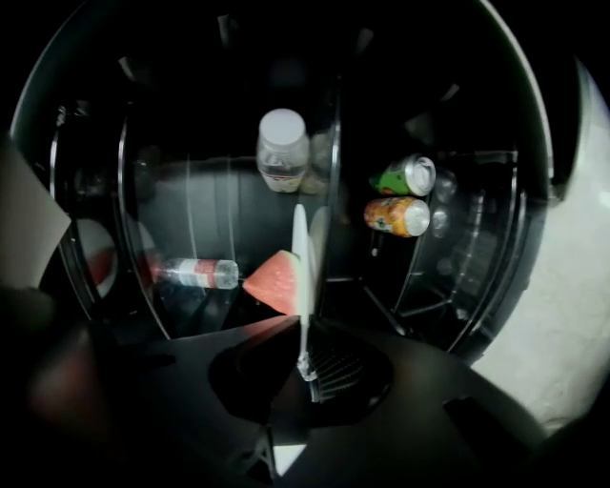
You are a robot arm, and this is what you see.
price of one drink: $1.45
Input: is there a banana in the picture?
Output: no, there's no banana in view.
Input: Need depth of the slice located at (275, 281) from the camera.
Output: About 5.5 inches.
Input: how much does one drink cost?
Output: one drink costs $1.45.
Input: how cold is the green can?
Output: i can't tell its temperature from a photo.
Input: Estimate the distance between the camera and the spot at pixel (224, 324).
Output: About 8.6 inches.
Input: How far from the camera would you say the spot at pixel (377, 222) is?
Output: About 9.6 inches.
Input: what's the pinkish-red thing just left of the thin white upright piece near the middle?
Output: a slice of watermelon
Input: Checking: how far is the upright bottle located at (281, 153) from my camera right now?
Output: About 4.8 inches.
